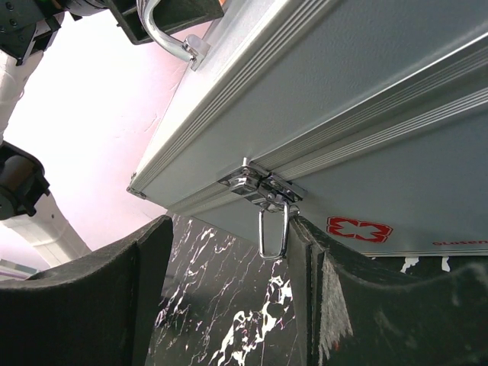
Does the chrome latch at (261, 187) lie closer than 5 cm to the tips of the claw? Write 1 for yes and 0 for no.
1
